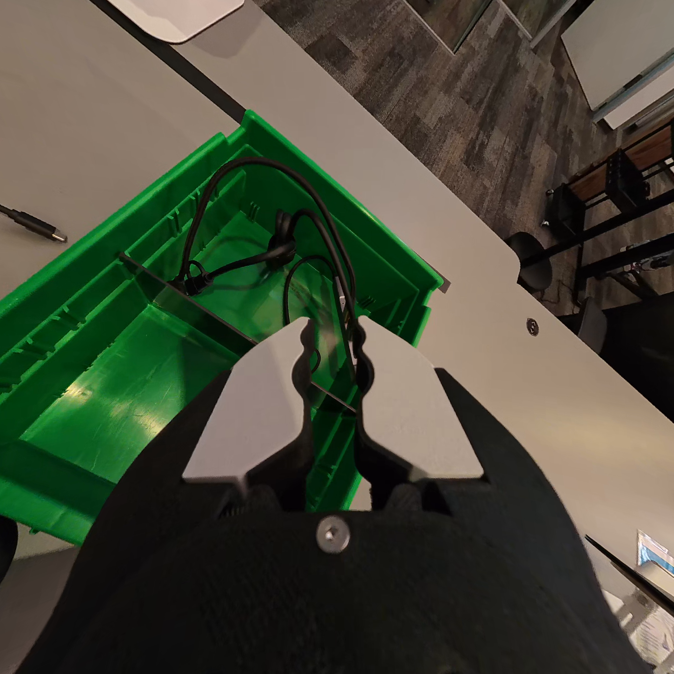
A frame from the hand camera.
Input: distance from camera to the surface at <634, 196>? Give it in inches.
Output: ~65.2 in
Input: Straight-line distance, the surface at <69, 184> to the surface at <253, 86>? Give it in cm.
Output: ~23.8 cm
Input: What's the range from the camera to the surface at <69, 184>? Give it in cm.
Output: ~24.3 cm
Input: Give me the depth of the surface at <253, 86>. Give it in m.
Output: ~0.343 m
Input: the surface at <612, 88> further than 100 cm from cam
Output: yes
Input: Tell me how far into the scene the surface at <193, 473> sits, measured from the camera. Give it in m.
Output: ~0.064 m
